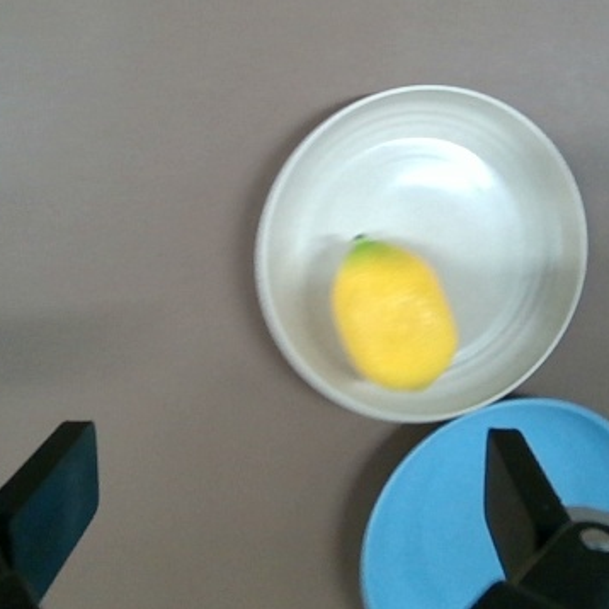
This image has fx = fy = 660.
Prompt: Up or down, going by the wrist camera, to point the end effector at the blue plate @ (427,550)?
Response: down

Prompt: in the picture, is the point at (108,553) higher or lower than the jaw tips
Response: lower

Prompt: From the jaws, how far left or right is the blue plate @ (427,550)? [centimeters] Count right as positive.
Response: +7.1

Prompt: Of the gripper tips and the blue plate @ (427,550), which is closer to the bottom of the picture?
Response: the blue plate @ (427,550)

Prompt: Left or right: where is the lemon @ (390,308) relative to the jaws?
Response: right

